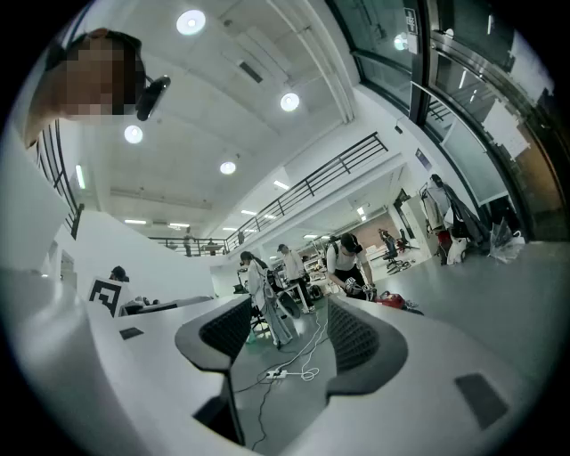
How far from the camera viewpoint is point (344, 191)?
3.548m

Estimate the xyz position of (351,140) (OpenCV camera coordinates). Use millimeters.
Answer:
(2000, -2883, 3626)

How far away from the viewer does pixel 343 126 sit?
379.4 cm

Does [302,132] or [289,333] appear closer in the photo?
[289,333]

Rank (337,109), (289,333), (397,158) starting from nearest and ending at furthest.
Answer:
(289,333) < (397,158) < (337,109)

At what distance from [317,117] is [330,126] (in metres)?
0.679

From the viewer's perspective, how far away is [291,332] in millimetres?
2057

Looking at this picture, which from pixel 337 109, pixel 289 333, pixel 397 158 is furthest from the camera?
pixel 337 109

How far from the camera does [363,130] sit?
3386 mm

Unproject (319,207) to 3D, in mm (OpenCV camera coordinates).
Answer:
(907, -684, 3943)

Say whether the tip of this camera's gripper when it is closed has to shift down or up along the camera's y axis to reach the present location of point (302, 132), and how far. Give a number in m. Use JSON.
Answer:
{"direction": "up", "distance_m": 3.723}

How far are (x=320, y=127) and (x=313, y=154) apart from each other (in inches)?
41.20

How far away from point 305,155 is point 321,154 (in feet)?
2.247

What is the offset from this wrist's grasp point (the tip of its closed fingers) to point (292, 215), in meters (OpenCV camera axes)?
(0.123, -0.505, 4.238)

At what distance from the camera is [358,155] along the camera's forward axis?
3499 millimetres

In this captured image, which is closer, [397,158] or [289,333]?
[289,333]

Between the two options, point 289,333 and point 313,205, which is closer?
point 289,333

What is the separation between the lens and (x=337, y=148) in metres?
3.873

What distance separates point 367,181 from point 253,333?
4.473m

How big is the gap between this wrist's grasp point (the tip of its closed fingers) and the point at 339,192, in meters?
3.957

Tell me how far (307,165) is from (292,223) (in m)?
2.149

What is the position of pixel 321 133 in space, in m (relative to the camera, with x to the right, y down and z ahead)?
(1.160, -3.415, 4.075)

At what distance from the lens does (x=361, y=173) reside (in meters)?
3.216

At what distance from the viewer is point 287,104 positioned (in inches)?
115.02

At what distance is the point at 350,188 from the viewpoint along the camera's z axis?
11.325 ft

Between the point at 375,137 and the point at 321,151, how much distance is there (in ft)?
5.887
